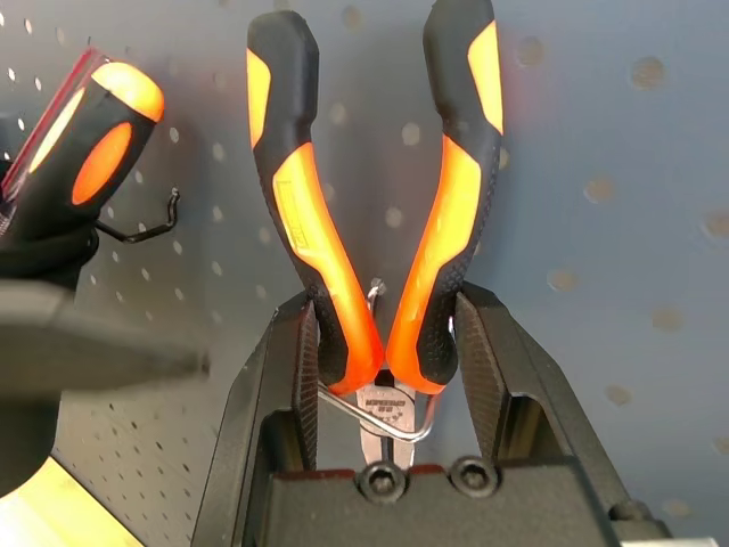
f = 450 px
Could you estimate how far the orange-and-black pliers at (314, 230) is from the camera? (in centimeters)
10.8 centimeters
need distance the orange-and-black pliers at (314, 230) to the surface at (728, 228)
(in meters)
0.099 meters
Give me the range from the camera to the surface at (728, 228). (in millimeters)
106 millimeters
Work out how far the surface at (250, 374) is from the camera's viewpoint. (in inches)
3.4 inches
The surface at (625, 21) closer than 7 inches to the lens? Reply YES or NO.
YES
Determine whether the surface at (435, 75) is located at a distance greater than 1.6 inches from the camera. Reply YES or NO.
YES
